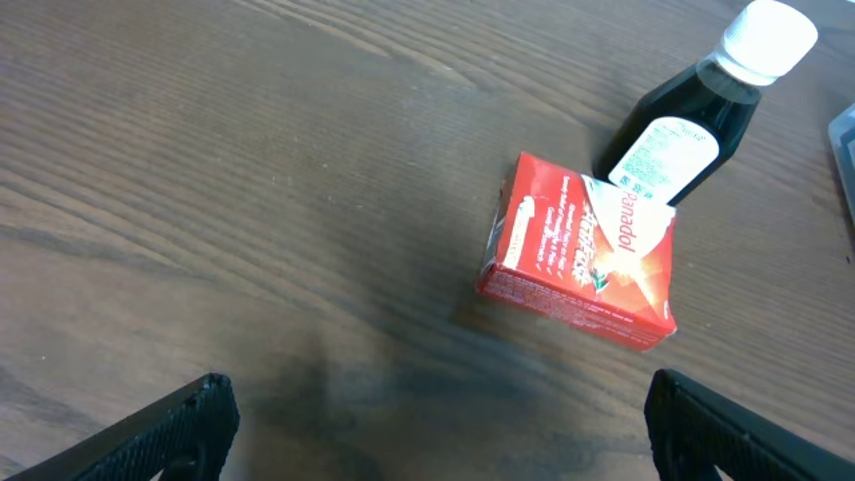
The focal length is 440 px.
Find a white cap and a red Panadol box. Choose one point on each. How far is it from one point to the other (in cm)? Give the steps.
White cap: pixel (770, 35), depth ≈ 17.3 cm
Red Panadol box: pixel (577, 262), depth ≈ 19.4 cm
Difference across the image ≈ 11.7 cm
Depth difference = 19.4 − 17.3 = 2.1 cm
Total distance = √(difference across the image² + depth difference²) = √(11.7² + 2.1²) = 11.9 cm
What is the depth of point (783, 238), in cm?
27.0
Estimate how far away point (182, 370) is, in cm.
17.3
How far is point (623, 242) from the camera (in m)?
0.203
